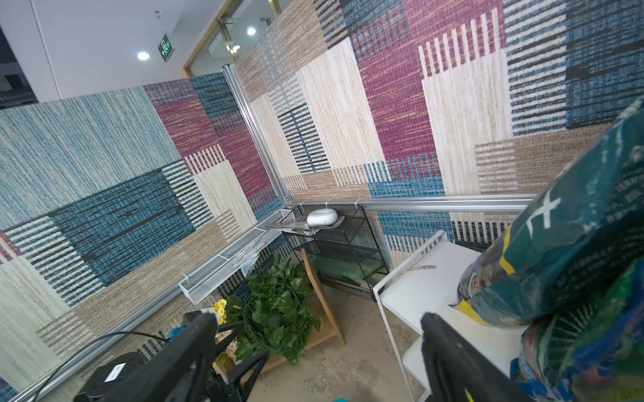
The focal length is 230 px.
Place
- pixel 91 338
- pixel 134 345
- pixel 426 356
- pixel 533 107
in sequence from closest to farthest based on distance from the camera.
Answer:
pixel 426 356, pixel 533 107, pixel 91 338, pixel 134 345

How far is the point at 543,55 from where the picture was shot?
368 millimetres

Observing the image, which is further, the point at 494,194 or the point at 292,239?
the point at 292,239

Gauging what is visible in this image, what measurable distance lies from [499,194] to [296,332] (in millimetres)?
649

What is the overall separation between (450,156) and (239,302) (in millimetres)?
724

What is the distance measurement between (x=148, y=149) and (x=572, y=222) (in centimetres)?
87.0

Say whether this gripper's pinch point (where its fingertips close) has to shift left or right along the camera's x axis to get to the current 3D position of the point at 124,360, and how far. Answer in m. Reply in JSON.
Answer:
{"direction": "left", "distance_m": 0.266}

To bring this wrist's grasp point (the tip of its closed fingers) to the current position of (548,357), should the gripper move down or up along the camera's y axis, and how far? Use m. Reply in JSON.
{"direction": "down", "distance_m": 0.072}

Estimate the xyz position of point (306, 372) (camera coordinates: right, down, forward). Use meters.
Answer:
(-0.040, 0.526, 0.736)

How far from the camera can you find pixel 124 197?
2.086ft

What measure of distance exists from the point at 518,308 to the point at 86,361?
89.4 centimetres

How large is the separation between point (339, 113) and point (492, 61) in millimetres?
352

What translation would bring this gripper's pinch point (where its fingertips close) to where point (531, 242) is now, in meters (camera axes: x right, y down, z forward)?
(0.162, -0.020, 0.077)

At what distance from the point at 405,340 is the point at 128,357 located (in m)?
0.701

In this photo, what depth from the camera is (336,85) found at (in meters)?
0.611

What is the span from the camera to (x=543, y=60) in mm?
371

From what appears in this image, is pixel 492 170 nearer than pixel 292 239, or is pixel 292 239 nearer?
pixel 492 170

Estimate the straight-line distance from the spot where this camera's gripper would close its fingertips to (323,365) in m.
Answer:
0.784

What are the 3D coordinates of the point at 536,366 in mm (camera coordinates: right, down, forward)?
(199, 143, 206)

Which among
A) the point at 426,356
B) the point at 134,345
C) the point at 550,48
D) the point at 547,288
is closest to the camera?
the point at 426,356

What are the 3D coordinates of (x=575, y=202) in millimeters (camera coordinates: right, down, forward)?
(163, 2, 143)

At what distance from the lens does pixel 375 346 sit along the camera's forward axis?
0.727 metres

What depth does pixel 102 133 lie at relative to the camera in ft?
1.984

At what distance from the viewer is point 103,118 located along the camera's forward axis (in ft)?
1.989

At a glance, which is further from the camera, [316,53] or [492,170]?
[316,53]

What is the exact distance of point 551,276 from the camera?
0.155 m

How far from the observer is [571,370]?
164mm
